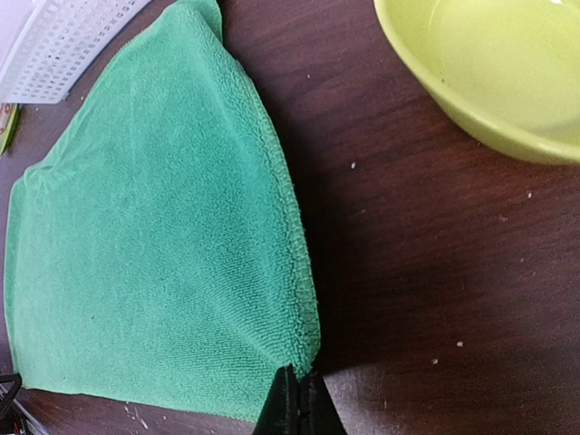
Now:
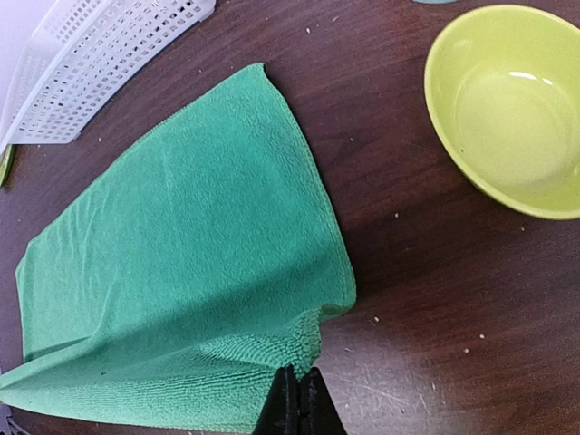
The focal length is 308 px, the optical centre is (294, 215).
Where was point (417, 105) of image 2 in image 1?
hidden
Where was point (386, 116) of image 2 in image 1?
[352, 48]
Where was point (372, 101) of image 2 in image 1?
[337, 33]
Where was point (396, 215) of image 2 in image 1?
[353, 165]
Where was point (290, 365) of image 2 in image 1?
on the gripper
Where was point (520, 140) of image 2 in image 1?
[526, 74]
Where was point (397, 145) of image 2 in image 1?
[362, 80]
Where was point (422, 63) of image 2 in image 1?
out of view
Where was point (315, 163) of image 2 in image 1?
[263, 102]
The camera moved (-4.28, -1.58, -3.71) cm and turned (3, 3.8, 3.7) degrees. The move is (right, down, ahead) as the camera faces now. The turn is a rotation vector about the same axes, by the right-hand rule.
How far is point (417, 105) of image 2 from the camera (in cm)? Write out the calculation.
In image 1: hidden, so can't triangulate
Depth ≈ 17.3 cm
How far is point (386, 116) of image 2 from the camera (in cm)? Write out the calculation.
In image 1: (352, 48)
Lens distortion: too large to triangulate
Depth ≈ 18.0 cm
